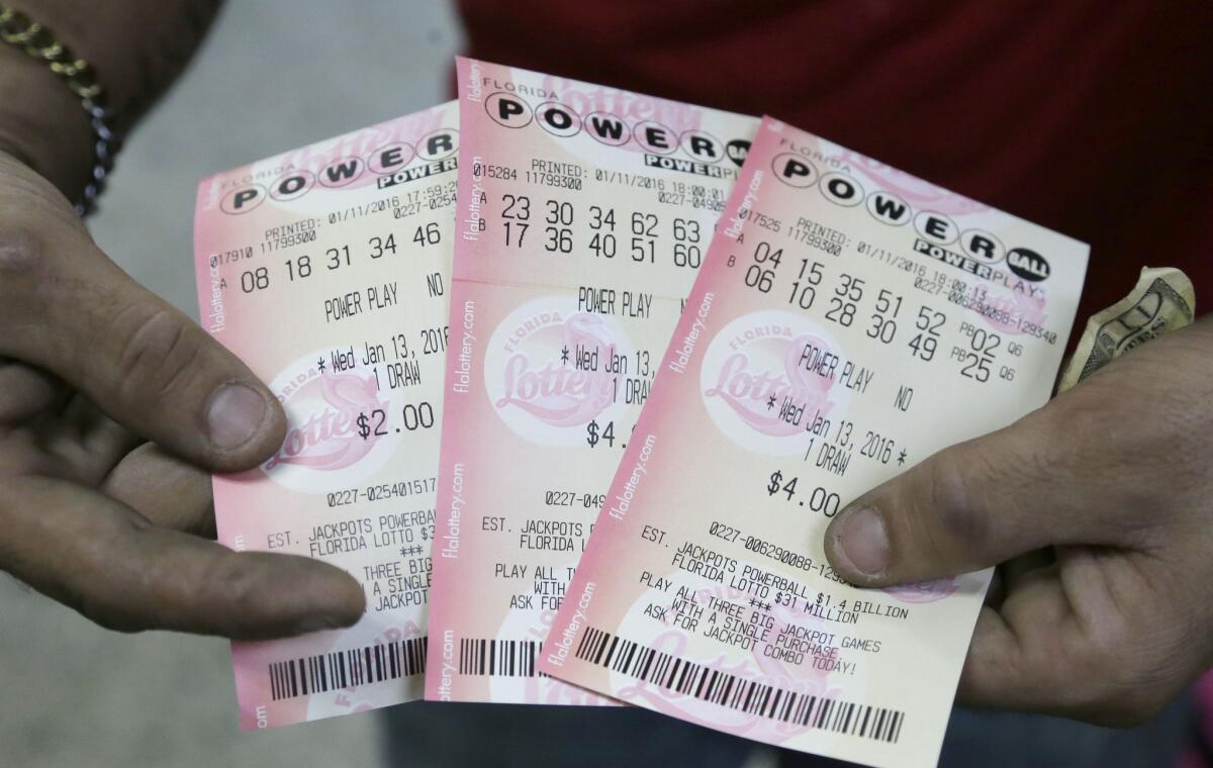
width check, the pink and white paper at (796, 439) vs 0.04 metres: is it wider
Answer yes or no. Yes
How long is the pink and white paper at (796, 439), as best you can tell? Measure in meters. Around 0.14 metres
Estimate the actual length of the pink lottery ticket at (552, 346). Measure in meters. Around 0.15 metres
